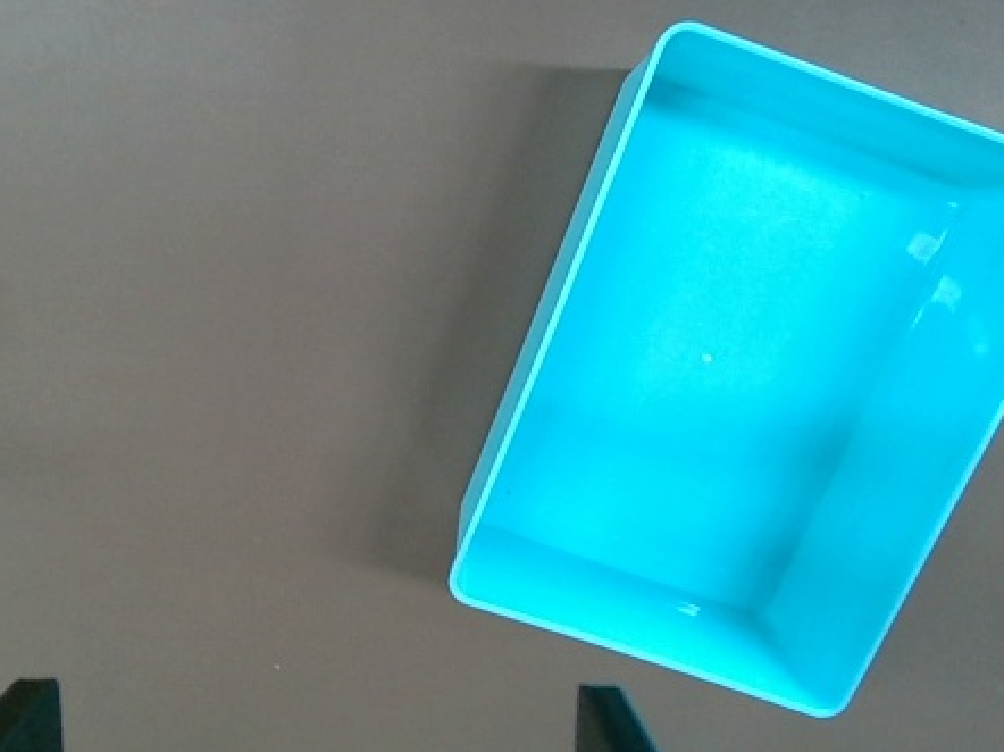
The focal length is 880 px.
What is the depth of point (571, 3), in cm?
51.0
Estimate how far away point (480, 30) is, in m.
0.515
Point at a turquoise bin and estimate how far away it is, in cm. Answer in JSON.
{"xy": [816, 273], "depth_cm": 54.0}
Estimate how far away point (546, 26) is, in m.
0.513
